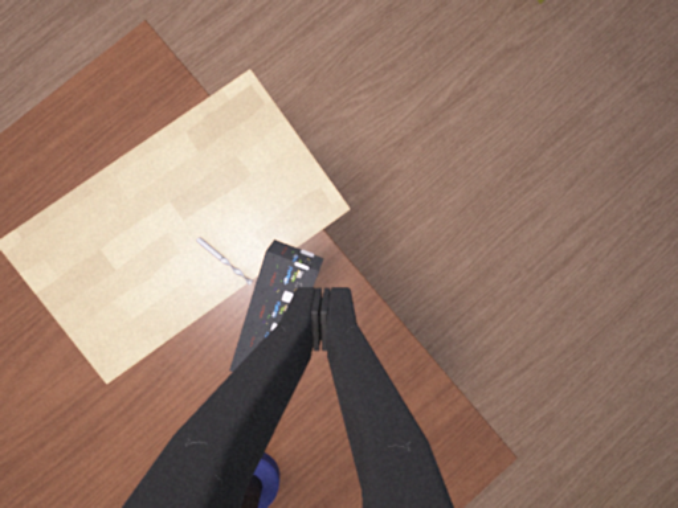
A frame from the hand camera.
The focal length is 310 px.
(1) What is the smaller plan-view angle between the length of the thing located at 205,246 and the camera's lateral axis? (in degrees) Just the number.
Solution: 40
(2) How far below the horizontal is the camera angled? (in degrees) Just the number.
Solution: 86
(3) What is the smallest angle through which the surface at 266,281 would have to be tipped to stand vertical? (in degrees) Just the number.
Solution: 63
